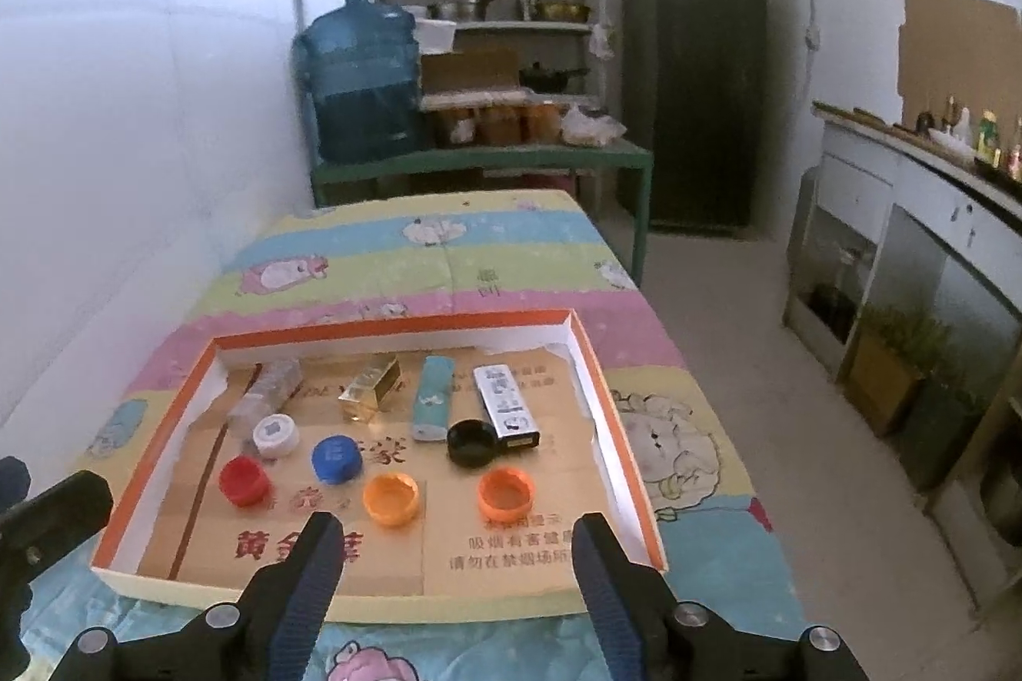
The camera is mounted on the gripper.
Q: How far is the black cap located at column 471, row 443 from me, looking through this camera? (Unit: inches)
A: Approx. 11.1 in.
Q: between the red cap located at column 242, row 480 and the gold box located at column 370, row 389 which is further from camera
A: The gold box.
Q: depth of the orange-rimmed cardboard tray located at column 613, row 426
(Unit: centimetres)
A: Approx. 26.7 cm.
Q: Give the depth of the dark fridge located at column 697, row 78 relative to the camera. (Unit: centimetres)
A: Approx. 149.0 cm.
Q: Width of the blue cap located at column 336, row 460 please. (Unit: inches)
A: Approx. 1.2 in.
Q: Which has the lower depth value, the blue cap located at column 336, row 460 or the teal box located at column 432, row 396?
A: The blue cap.
